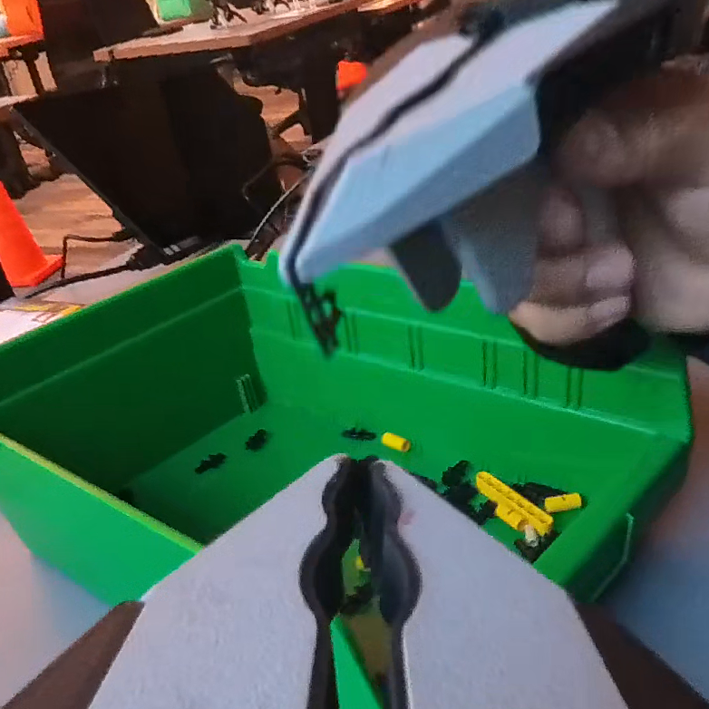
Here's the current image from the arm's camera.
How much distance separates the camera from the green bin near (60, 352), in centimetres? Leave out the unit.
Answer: 40.5
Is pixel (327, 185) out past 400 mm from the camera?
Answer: No.
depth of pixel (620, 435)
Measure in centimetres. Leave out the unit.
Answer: 33.7
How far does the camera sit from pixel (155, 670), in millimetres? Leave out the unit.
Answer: 78
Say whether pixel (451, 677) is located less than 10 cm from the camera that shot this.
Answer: Yes.
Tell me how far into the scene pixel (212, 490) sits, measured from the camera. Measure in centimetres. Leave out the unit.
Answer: 41.9
